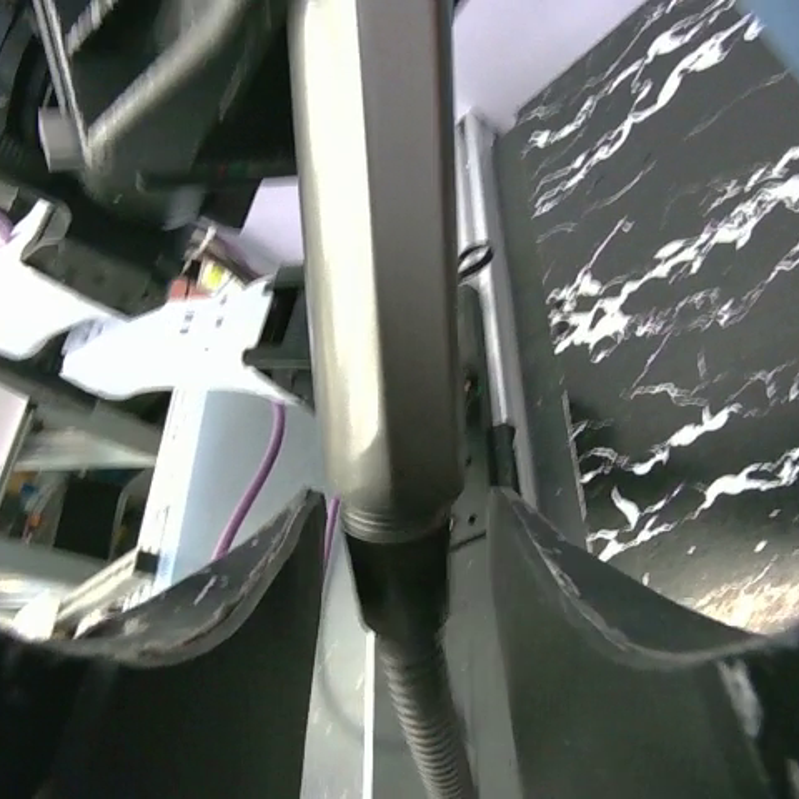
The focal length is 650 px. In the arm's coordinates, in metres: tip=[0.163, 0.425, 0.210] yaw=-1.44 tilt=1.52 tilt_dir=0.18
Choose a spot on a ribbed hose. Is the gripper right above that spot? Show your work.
Ribbed hose: at (416, 674)
Spot straight below the gripper: (755, 654)
Offset right in the picture ≈ 0.002 m
Offset up in the picture ≈ -0.040 m
Picture right, in the arm's axes = (cos(yaw), sin(yaw)) = (cos(-1.44), sin(-1.44)) = (0.130, -0.991)
Picture up, in the arm's axes = (-sin(yaw), cos(yaw)) = (0.991, 0.130)
Move = offset right × picture right + offset up × picture up = 0.002 × (0.130, -0.991) + (-0.040) × (0.991, 0.130) = (-0.039, -0.007) m
Goal = tip + move = (0.163, 0.425) + (-0.039, -0.007) = (0.124, 0.418) m
Length of the move = √((-0.039)² + (-0.007)²) = 0.040 m
Lined up (within 0.02 m)? 0.040 ≥ 0.02, so no
